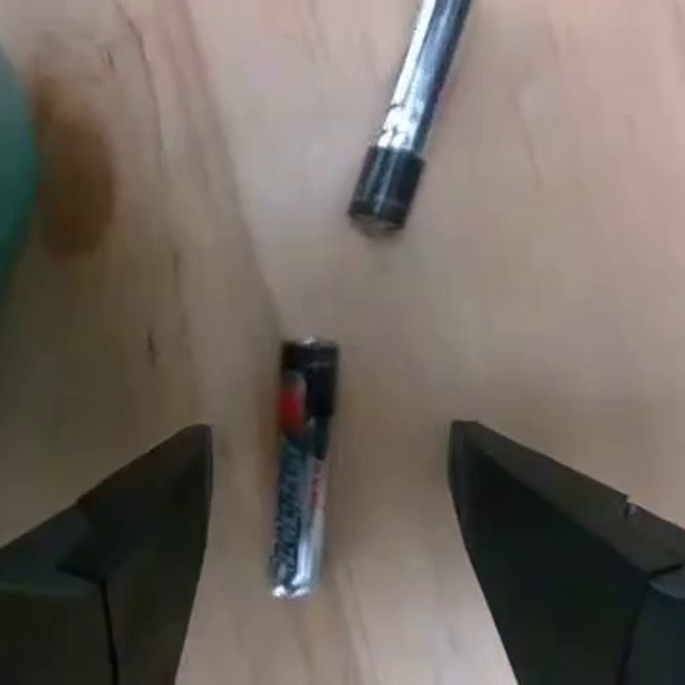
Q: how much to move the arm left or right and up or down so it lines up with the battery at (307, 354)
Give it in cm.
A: left 0.6, up 1.9
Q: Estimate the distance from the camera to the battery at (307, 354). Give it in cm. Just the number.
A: 10.5
